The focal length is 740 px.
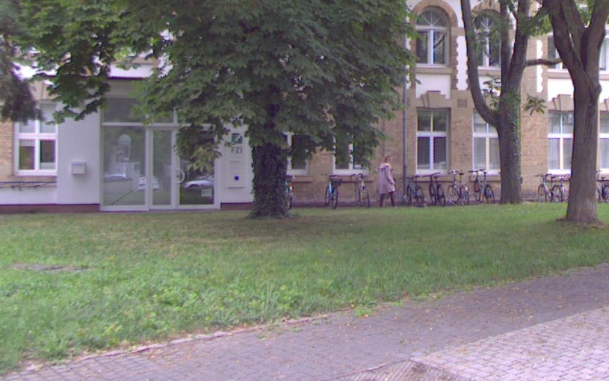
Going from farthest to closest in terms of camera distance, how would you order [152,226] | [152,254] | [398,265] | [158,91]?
[152,226] → [158,91] → [152,254] → [398,265]

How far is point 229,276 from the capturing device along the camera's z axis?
8.10m

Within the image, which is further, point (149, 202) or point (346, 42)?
point (149, 202)

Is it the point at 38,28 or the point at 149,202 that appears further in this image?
the point at 149,202

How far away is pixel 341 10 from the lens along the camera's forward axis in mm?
12109

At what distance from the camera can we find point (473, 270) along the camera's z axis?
28.0 feet

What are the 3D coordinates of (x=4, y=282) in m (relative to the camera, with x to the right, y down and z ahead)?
(-3.14, 0.92, 8.50)

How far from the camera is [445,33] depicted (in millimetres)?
25830

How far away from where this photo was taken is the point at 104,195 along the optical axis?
24.2 m

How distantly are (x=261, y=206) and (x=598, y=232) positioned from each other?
8.08 meters

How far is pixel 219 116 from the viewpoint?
456 inches

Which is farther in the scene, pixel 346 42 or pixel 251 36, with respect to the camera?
pixel 346 42

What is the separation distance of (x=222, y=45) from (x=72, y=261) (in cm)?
359

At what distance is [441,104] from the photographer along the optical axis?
25348 millimetres

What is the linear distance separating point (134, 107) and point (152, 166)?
35.5 ft

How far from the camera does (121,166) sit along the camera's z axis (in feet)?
79.6

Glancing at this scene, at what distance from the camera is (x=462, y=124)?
1004 inches

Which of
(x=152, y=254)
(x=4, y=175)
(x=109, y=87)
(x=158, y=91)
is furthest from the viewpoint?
(x=4, y=175)

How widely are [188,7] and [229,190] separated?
11.8 meters

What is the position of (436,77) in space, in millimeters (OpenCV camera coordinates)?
(4623, -3782, 25379)

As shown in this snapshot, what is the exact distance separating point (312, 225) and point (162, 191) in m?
10.4

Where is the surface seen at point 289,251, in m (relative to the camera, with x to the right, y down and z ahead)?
(-0.17, 0.81, 10.50)

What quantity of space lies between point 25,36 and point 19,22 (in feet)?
1.07
